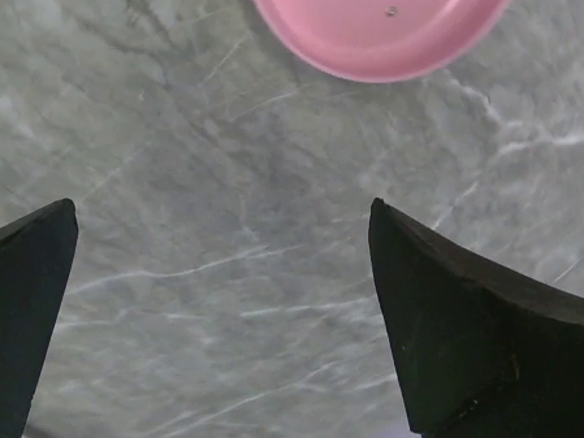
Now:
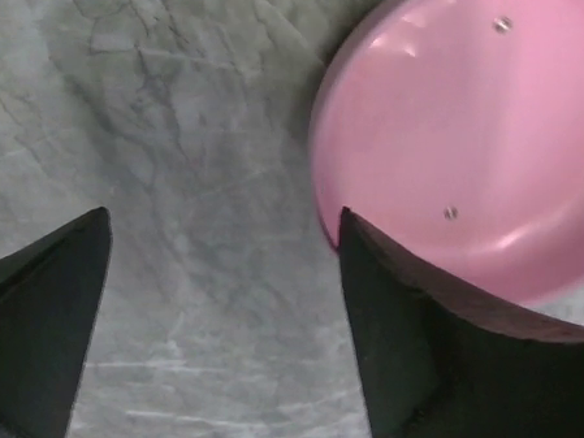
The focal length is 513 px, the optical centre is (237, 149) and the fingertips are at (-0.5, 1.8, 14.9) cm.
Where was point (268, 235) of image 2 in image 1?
[272, 98]
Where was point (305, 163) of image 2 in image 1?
[267, 23]
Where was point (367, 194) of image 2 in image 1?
[321, 29]
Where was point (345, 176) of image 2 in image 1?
[298, 22]
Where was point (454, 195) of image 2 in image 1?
out of view
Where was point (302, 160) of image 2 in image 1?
[264, 22]
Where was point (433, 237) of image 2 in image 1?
[390, 35]
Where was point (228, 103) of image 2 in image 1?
out of view
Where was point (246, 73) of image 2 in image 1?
out of view
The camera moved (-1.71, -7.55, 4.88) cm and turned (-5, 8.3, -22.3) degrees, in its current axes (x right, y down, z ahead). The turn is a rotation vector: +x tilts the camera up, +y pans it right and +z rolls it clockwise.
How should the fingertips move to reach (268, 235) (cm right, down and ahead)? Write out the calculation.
Match in image 1: (272, 98)
Lens distortion: small
Corrected for the turn = (272, 98) rotated by (5, -8.3, 22.3) degrees = (225, 56)
Shift in y = 56 − 235 = -179 px
Pixels from centre = 56 − 149 = -93 px
Depth = (focal length × move down − pixels from centre × move ahead) / shift = (513 × (-7.55) − (-93) × 4.88) / (-179) = (-3873.15 − (-453.84)) / (-179) = -3419.31 / (-179) = 19.1 cm
Right of the camera = (x − centre x) × depth / focal length = (268 − 237) × 19.1 / 513 = 1.2 cm
Down from the camera = (y − centre y) × depth / focal length = (235 − 149) × 19.1 / 513 = 3.2 cm
From the fingertips = (right, down, depth) − fingertips = (1.2, 3.2, 19.1) − (-0.5, 1.8, 14.9) = (1.7, 1.4, 4.2) cm
If I closed now, would that point be between the fingertips? no
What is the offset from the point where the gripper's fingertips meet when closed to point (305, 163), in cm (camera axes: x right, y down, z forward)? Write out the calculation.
Match in image 1: (267, 23)
Lens distortion: small
Corrected for the turn = (267, 23) rotated by (5, -8.3, 22.3) degrees = (250, -17)
Shift in y = -17 − 163 = -180 px
Pixels from centre = -17 − 149 = -166 px
Depth = (focal length × move down − pixels from centre × move ahead) / shift = (513 × (-7.55) − (-166) × 4.88) / (-180) = (-3873.15 − (-810.08)) / (-180) = -3063.07 / (-180) = 17.0 cm
Right of the camera = (x − centre x) × depth / focal length = (305 − 237) × 17.0 / 513 = 2.3 cm
Down from the camera = (y − centre y) × depth / focal length = (163 − 149) × 17.0 / 513 = 0.5 cm
From the fingertips = (right, down, depth) − fingertips = (2.3, 0.5, 17.0) − (-0.5, 1.8, 14.9) = (2.8, -1.3, 2.1) cm
If I closed now, would that point be between the fingertips? no
